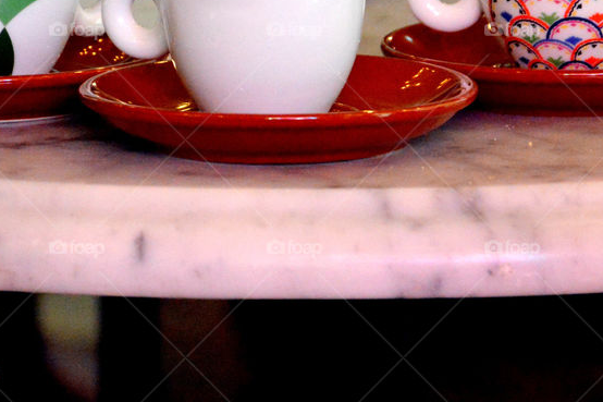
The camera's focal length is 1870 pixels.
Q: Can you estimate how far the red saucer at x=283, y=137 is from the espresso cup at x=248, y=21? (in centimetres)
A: I'd say 4.1 cm.
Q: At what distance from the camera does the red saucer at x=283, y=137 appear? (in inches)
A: 21.3 in or so.
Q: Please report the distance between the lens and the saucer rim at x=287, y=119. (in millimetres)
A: Roughly 536 mm from the viewpoint.
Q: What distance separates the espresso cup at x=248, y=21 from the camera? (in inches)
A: Approximately 22.1 in.
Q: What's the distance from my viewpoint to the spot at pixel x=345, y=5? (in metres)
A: Close to 0.572 m.
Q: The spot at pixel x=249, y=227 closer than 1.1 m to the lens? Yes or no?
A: Yes
